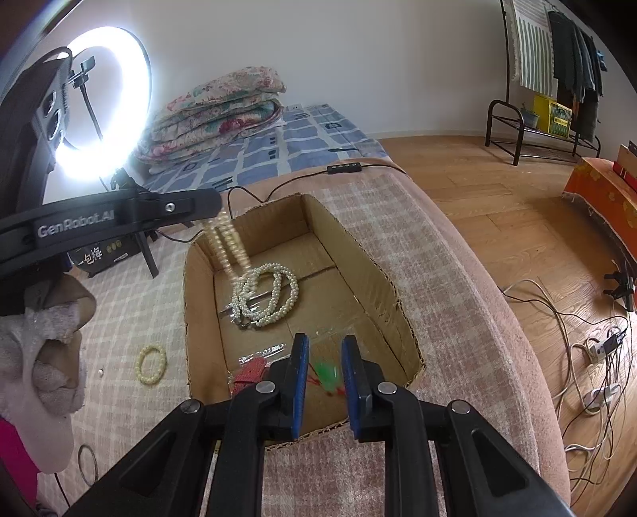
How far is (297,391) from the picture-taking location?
0.073 meters

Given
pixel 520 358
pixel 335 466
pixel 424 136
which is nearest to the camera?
pixel 335 466

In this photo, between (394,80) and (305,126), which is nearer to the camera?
(305,126)

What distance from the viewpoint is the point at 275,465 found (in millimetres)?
160

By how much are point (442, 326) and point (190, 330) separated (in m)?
0.239

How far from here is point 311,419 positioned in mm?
180

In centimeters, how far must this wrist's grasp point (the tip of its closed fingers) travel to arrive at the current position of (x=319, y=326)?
11.2

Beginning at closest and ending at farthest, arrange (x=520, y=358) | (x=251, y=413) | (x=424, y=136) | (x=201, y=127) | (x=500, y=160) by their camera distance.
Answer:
(x=251, y=413)
(x=520, y=358)
(x=201, y=127)
(x=500, y=160)
(x=424, y=136)

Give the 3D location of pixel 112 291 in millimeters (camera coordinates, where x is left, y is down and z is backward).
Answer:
(422, 31, -360)

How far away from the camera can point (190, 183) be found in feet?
2.174

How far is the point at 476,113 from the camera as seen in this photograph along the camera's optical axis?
1272 mm

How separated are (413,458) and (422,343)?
185 mm

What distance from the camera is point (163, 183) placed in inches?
30.60

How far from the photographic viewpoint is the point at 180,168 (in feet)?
2.739

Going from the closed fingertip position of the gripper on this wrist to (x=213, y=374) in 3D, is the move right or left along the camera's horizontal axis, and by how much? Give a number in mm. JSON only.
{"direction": "left", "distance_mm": 99}

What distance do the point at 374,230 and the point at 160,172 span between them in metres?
1.117

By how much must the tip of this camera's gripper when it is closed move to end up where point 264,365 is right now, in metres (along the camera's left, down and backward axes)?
(0.043, 0.030, -0.042)

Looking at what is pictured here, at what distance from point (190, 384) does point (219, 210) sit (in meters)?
0.130

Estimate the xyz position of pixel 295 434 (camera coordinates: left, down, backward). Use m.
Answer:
(0.008, 0.047, -0.062)

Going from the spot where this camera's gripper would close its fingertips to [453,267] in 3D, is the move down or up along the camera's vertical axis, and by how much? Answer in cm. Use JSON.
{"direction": "up", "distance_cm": 4.7}

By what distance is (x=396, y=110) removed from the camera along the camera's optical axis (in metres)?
1.309

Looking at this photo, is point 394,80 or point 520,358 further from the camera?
point 394,80

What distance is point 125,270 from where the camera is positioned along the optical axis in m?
0.397

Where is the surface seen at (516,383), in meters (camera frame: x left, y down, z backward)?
(-0.177, 0.097, -0.153)

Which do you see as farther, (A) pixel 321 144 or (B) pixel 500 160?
(B) pixel 500 160

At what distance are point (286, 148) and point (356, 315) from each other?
25.11 inches

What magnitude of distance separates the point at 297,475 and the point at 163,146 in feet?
4.012
